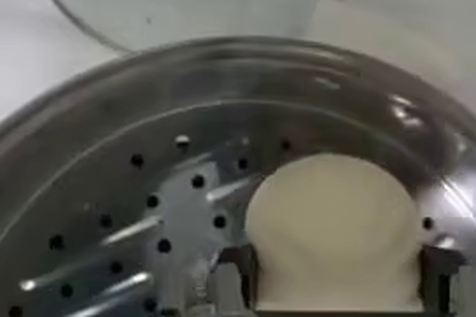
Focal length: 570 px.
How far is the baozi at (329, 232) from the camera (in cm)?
22.1
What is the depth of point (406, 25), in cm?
49.1
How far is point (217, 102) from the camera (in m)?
0.28
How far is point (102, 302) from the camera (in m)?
0.27
